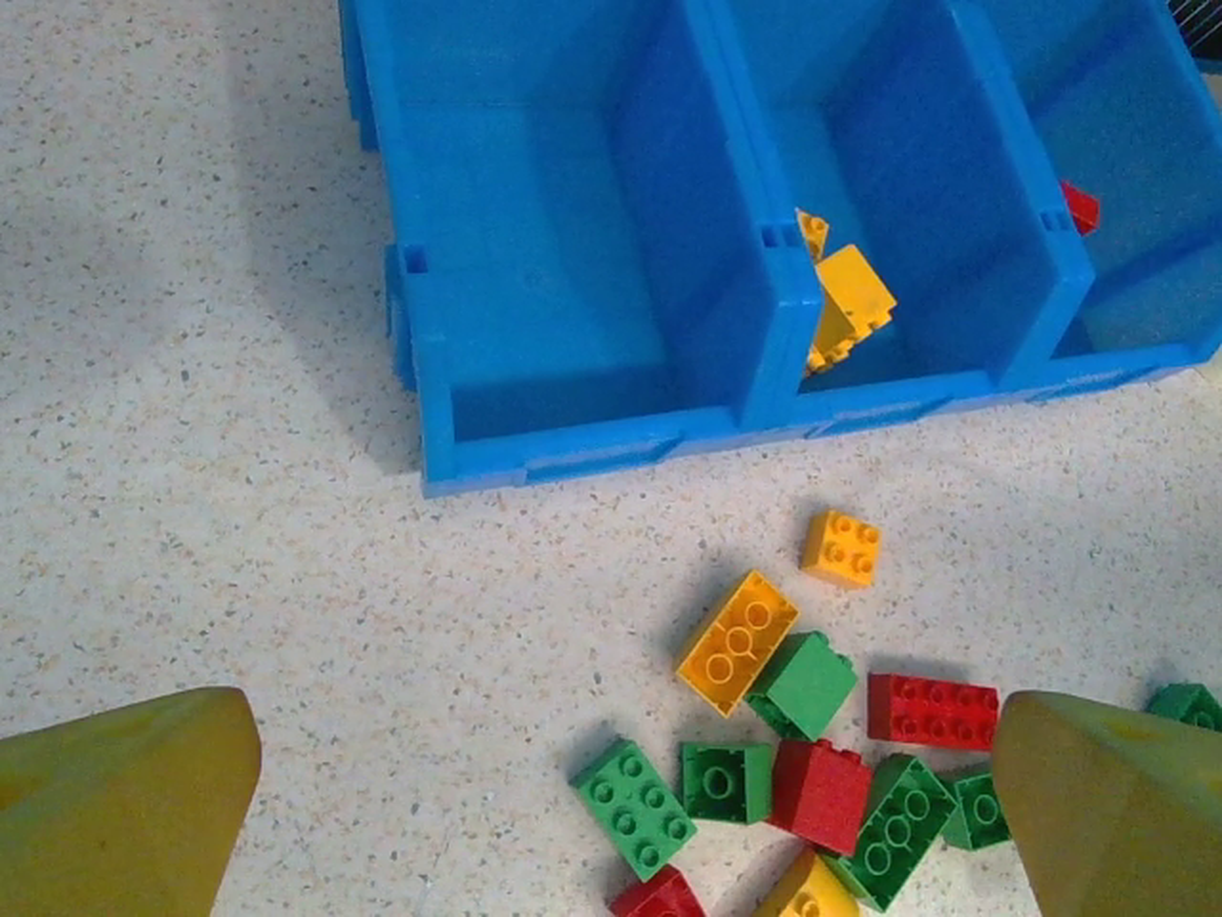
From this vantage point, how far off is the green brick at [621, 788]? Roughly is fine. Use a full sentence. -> The range from the camera to the green brick at [621, 788] is 317 millimetres.
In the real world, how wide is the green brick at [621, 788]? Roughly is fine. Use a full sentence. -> To grasp the green brick at [621, 788], the gripper must open about 32 millimetres.
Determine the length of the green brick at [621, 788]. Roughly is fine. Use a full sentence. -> The length of the green brick at [621, 788] is about 50 millimetres.
